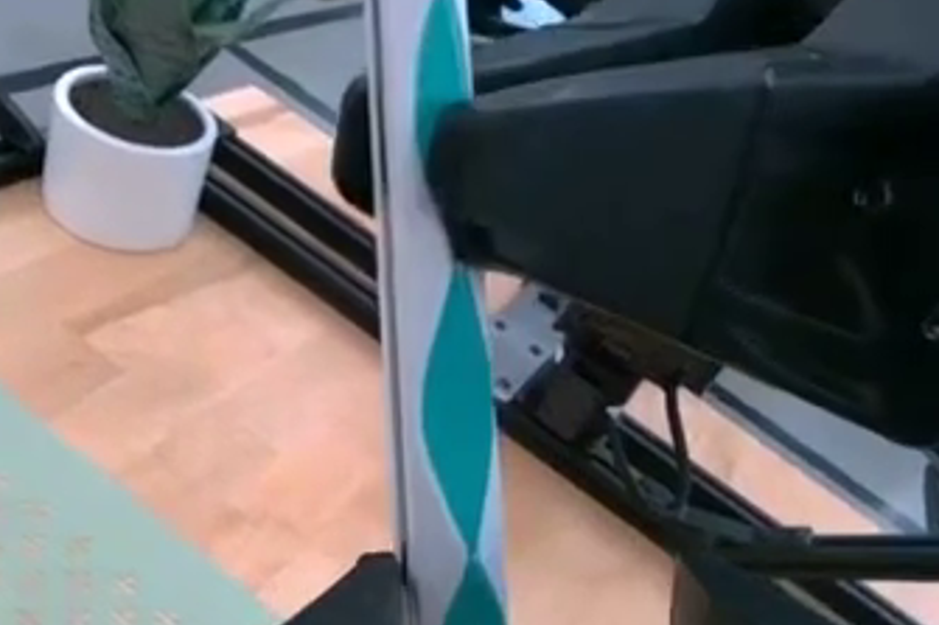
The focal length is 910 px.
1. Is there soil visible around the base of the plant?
Yes, dark soil is visible around the base of the plant.
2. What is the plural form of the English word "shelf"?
Shelves
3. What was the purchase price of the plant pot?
The photo cannot show that.
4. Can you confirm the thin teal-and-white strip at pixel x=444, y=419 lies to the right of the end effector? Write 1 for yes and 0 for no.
0
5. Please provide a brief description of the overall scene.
A flat, upright object with a teal and white pattern stands in front of a black mechanical gripper. Behind it are a light wooden surface, black rails and a leafy plant in a white pot. Part of a pale green surface is visible at the lower left.
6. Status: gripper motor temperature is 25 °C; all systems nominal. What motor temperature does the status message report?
25 °C
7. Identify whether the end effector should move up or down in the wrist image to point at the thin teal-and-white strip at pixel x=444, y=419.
Up
